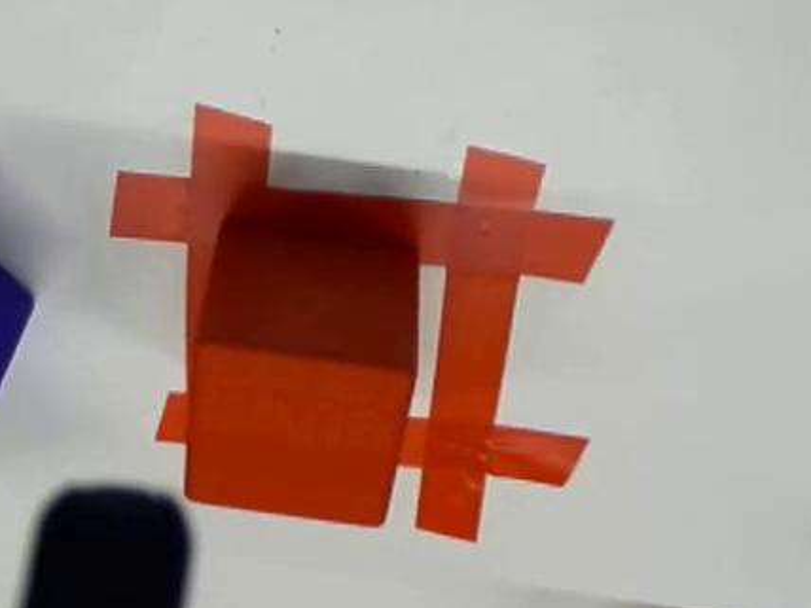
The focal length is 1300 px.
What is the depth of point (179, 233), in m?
0.32
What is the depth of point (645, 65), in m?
0.28
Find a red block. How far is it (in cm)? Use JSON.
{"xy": [300, 360], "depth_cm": 27.6}
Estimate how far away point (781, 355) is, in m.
0.33
